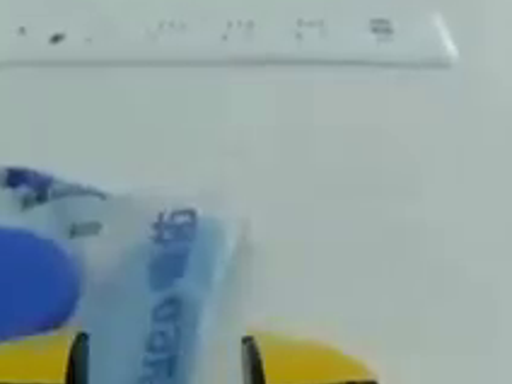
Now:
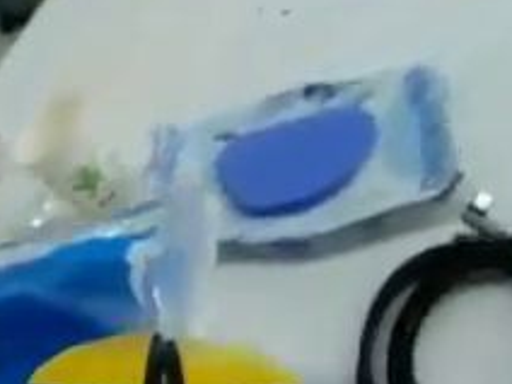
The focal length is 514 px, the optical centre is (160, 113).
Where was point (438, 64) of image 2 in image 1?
[238, 198]
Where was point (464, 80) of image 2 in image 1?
[274, 247]
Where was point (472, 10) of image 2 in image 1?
[328, 119]
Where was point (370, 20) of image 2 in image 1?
[162, 87]
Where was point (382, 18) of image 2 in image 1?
[182, 88]
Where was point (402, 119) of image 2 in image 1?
[130, 291]
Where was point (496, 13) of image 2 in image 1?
[368, 135]
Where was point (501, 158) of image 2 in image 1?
out of view
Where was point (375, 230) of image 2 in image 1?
out of view
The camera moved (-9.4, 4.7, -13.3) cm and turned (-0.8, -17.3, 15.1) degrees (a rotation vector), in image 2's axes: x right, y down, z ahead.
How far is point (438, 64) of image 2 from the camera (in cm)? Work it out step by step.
Same point in image 1: (238, 198)
Lens distortion: too large to triangulate
Depth by eye ≈ 31.0 cm
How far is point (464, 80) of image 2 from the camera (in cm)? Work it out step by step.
Same point in image 1: (274, 247)
Lens distortion: too large to triangulate
Depth by eye ≈ 28.7 cm
